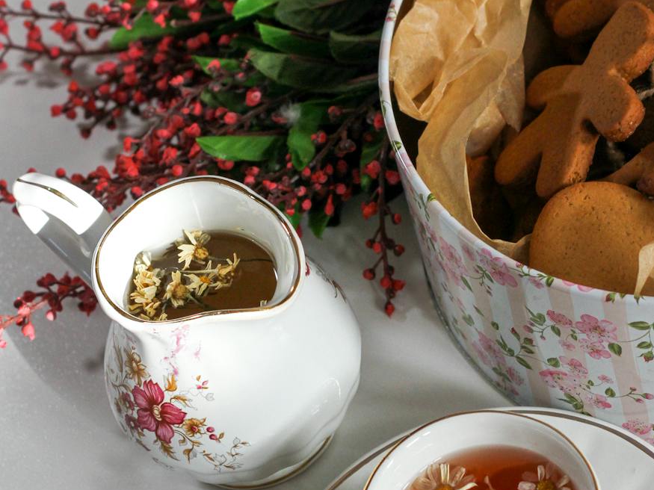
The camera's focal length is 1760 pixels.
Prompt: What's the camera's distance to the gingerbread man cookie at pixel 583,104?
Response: About 577 mm from the camera.

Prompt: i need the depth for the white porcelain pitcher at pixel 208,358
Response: Approximately 548 mm.

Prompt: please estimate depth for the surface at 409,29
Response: 609 mm, roughly.

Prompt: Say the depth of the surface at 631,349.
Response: It's roughly 538 mm from the lens.

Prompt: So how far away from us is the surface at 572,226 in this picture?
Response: Roughly 560 mm from the viewpoint.

